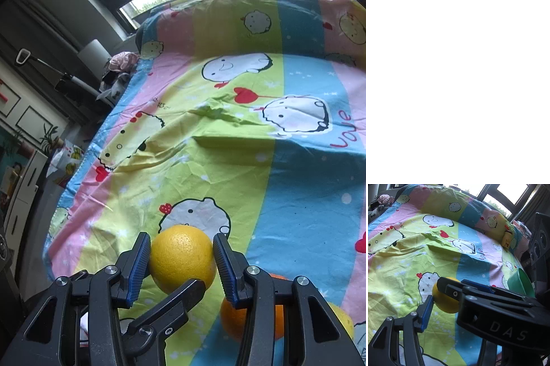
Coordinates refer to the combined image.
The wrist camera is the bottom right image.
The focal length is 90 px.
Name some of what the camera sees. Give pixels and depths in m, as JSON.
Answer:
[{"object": "small yellow jar", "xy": [507, 240], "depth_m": 0.511}, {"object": "green plastic bowl", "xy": [519, 282], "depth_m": 0.217}]

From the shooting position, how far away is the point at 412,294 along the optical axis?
125mm

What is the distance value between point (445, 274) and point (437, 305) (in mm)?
111

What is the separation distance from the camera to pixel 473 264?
0.841 feet

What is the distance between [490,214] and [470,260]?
18.44 inches

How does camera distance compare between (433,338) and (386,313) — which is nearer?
(386,313)

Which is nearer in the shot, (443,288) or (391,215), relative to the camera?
(443,288)

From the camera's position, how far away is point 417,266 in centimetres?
16.0

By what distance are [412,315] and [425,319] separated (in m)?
0.013

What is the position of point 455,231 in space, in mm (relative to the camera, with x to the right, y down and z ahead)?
(-12, -202, 361)

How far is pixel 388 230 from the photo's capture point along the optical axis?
0.179 meters

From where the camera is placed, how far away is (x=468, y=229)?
16.94 inches

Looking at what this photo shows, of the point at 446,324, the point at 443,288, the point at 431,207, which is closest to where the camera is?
the point at 443,288

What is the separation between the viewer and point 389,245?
0.163 metres

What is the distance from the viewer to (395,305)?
105 millimetres

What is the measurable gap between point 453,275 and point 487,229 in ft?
1.571

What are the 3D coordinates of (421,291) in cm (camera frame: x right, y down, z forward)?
(-6.9, 3.2, 14.7)

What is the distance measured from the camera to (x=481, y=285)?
117mm
